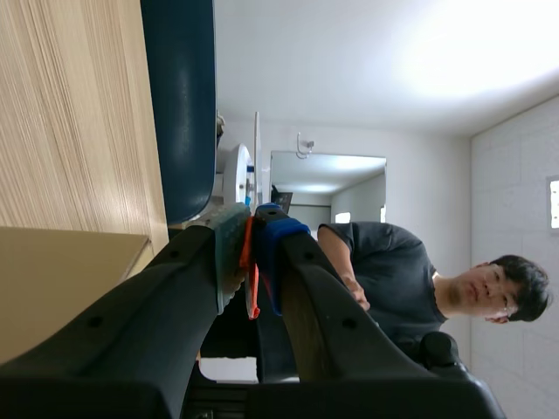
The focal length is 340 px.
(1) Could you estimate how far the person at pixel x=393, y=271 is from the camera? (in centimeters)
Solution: Maybe 109.3 cm.
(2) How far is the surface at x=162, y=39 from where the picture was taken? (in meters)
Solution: It's about 0.472 m away.
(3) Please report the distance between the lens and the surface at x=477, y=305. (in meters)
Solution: 0.994 m.
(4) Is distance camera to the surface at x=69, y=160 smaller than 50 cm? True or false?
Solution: true
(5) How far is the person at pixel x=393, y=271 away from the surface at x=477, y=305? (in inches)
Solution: Straight line: 10.0 in.
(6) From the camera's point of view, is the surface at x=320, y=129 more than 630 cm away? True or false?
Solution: false
